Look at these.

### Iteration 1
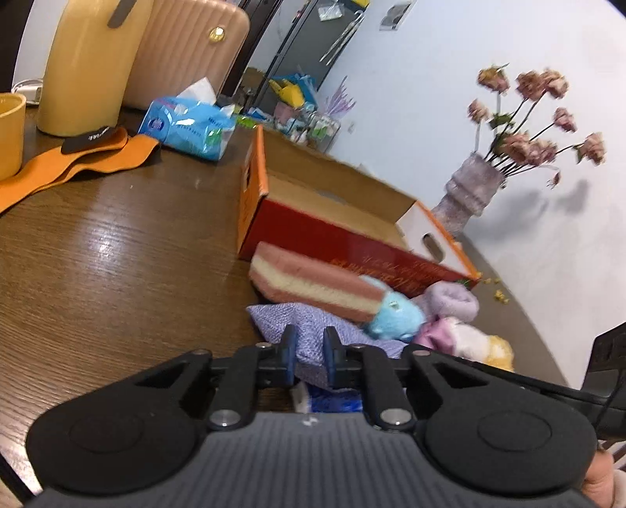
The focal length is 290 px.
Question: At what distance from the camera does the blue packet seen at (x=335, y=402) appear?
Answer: 16.5 centimeters

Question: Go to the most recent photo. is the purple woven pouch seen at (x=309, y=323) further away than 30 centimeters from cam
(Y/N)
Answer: N

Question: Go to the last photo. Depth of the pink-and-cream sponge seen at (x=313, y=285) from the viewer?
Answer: 21.3 centimeters


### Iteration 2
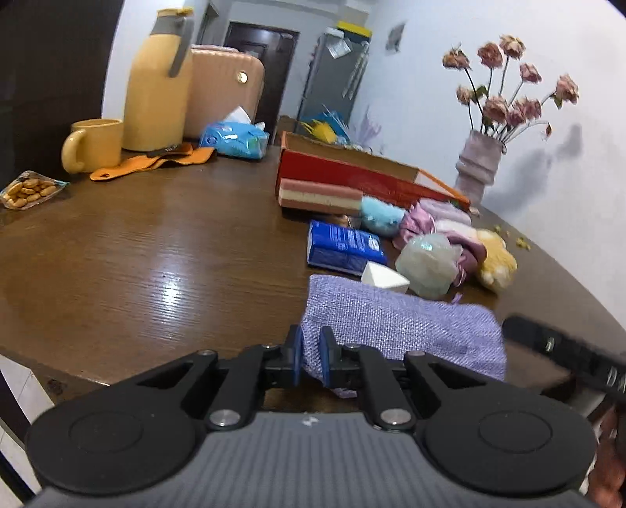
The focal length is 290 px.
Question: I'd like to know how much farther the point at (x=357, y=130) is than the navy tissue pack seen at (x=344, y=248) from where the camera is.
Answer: 238.6 centimeters

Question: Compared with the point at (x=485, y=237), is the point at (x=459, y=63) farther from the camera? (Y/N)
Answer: Y

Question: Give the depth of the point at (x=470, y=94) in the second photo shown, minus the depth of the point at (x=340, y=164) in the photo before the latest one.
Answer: 18.7 centimeters

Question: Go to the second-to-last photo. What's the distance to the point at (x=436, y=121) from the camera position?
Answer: 117.6 centimeters

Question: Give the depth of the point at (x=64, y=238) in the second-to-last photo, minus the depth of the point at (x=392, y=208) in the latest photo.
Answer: -19.1 centimeters

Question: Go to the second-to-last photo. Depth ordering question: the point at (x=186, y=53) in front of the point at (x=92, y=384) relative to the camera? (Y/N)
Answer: N

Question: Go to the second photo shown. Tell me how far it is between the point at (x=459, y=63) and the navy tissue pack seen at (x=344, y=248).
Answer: 62.2 centimeters

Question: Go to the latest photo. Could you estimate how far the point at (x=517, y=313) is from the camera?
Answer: 29.7 centimeters

